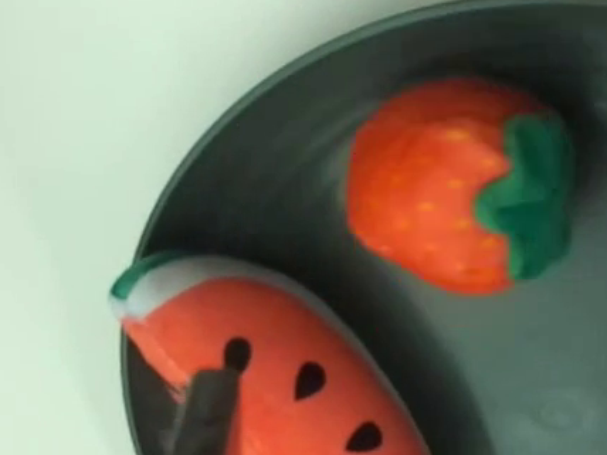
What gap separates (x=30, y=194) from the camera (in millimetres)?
347

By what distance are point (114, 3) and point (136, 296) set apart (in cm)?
9.2

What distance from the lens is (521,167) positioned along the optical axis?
0.763 ft

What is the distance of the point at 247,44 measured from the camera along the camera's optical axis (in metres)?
0.297

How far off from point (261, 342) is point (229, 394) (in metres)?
0.122

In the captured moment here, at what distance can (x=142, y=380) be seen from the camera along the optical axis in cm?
31.7

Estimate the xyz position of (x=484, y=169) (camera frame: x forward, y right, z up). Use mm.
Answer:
(232, 40, 13)

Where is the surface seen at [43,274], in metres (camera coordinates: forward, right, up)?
(0.360, -0.090, -0.016)

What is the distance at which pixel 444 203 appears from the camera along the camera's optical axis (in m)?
0.236

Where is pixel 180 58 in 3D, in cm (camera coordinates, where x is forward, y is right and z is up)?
(30.6, -3.6, 4.9)

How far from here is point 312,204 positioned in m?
0.296

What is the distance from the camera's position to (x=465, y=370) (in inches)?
12.13

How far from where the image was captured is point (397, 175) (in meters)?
0.239

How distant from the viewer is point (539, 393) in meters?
0.302

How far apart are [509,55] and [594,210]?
0.051m
